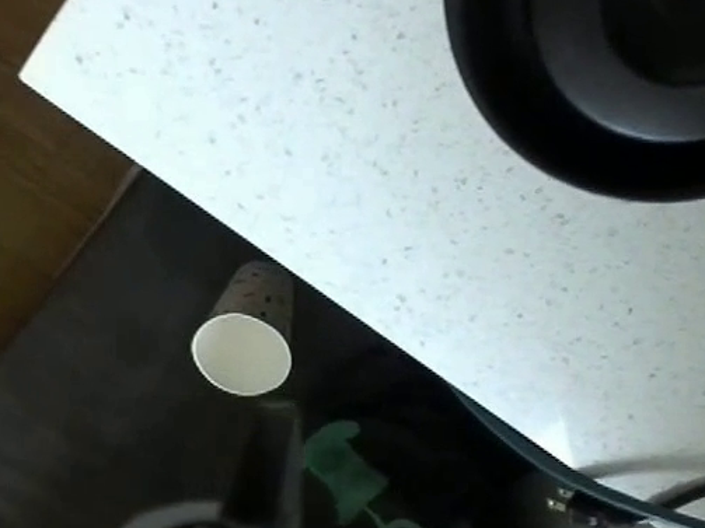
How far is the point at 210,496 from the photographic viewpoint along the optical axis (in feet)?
3.747

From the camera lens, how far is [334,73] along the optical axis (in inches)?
18.84

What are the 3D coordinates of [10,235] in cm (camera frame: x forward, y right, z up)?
(162.8, -53.3, 4.2)

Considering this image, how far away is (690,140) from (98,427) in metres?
0.918

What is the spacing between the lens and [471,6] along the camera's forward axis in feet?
0.944

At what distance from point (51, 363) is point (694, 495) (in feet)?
2.303

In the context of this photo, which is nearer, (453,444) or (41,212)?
(453,444)

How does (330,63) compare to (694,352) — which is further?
(694,352)

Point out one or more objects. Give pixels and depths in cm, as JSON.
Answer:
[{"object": "white speckled counter", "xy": [261, 95], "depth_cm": 48.7}, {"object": "matte black round lid", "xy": [688, 27], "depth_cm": 28.6}]

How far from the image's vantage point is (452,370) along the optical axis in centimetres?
56.8

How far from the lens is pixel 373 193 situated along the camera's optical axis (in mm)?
511

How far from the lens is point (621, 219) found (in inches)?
20.08

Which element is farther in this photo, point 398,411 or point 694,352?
point 398,411

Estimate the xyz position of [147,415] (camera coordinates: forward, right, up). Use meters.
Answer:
(1.098, -0.219, -0.163)

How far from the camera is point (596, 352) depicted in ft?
1.819

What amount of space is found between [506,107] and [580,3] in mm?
38

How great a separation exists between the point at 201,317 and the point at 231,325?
0.429ft

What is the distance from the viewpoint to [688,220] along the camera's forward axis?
50.7cm
